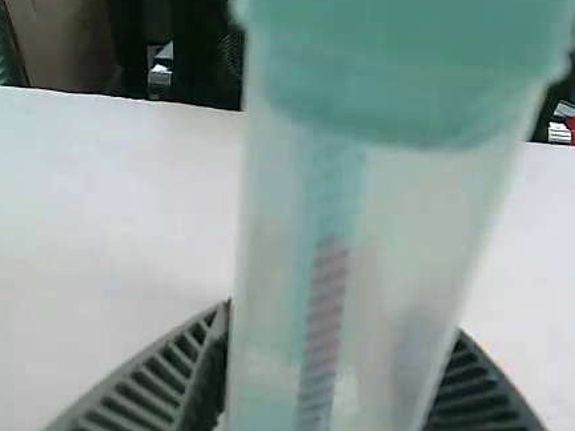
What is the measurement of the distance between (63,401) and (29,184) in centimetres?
16.1

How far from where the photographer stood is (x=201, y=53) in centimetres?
66.0

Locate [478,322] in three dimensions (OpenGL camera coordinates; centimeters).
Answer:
(9.9, -5.5, -31.8)

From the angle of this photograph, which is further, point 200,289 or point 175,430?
point 200,289

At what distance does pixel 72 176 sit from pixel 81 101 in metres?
0.095

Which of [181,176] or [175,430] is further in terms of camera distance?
[181,176]

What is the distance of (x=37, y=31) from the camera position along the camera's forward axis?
3.330ft

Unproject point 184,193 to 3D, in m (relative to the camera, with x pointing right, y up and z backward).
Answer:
(-0.065, 0.014, -0.375)

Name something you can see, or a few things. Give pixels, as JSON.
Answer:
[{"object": "clear pouch", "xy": [402, 72]}]

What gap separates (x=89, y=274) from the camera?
1.022 ft

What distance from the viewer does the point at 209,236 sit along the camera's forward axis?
1.137 feet

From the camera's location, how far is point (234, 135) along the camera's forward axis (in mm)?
434

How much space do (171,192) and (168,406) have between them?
11.15 inches

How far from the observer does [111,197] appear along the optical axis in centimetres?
36.3

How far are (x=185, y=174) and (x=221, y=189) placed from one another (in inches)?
1.09

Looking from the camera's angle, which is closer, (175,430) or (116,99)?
(175,430)

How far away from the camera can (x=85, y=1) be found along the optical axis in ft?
3.954

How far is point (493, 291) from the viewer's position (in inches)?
13.30
